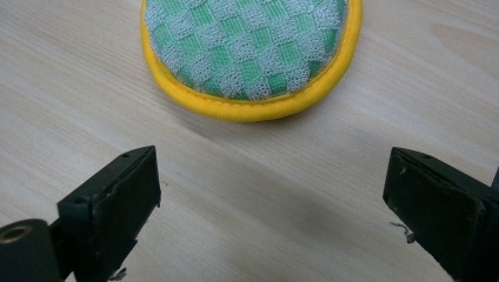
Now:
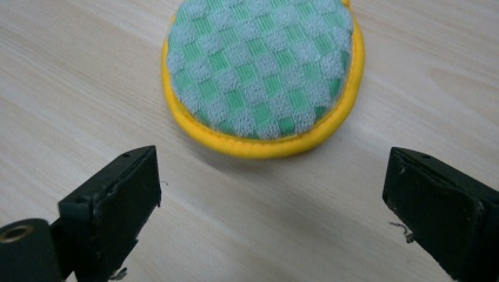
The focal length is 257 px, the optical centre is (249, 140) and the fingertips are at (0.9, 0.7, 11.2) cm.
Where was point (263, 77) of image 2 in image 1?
[251, 30]
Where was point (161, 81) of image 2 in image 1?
[141, 43]
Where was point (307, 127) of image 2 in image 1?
[300, 84]
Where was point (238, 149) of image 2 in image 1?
[225, 112]
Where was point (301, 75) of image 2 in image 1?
[293, 28]
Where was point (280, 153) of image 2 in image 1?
[271, 114]
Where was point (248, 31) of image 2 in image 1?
out of view
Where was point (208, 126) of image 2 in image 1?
[192, 87]
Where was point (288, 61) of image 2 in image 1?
[279, 13]
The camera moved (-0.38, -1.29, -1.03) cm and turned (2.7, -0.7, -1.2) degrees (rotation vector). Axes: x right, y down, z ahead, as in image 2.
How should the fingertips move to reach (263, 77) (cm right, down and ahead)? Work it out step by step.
Same point in image 1: (251, 30)
Lens distortion: small
With the camera's turn undone = (251, 30) rotated by (-2.7, 0.7, 1.2) degrees = (256, 44)
Shift in y = 44 − 77 = -33 px
Pixels from centre = 44 − 140 = -96 px
Depth = (focal length × move down − pixels from centre × move ahead) ÷ shift = (257 × (-1.29) − (-96) × (-1.03)) ÷ (-33) = (-331.53 − 98.88) ÷ (-33) = -430.41 ÷ (-33) = 13.0 cm
Right of the camera = (x − centre x) × depth ÷ focal length = (263 − 249) × 13.0 ÷ 257 = 0.7 cm
Down from the camera = (y − centre y) × depth ÷ focal length = (77 − 140) × 13.0 ÷ 257 = -3.2 cm
Offset = (right, down, depth) − fingertips = (0.7, -3.2, 13.0) − (0.9, 0.7, 11.2) = (-0.2, -3.9, 1.8) cm
Between the fingers? no
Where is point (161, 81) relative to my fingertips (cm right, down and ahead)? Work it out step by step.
Same point in image 1: (141, 43)
Lens distortion: small
With the camera's turn undone = (141, 43) rotated by (-2.7, 0.7, 1.2) degrees = (148, 55)
Shift in y = 55 − 81 = -26 px
Pixels from centre = 55 − 140 = -85 px
Depth = (focal length × move down − pixels from centre × move ahead) ÷ shift = (257 × (-1.29) − (-85) × (-1.03)) ÷ (-26) = (-331.53 − 87.55) ÷ (-26) = -419.08 ÷ (-26) = 16.1 cm
Right of the camera = (x − centre x) × depth ÷ focal length = (161 − 249) × 16.1 ÷ 257 = -5.5 cm
Down from the camera = (y − centre y) × depth ÷ focal length = (81 − 140) × 16.1 ÷ 257 = -3.7 cm
Offset = (right, down, depth) − fingertips = (-5.5, -3.7, 16.1) − (0.9, 0.7, 11.2) = (-6.4, -4.4, 4.9) cm
Between the fingers? no
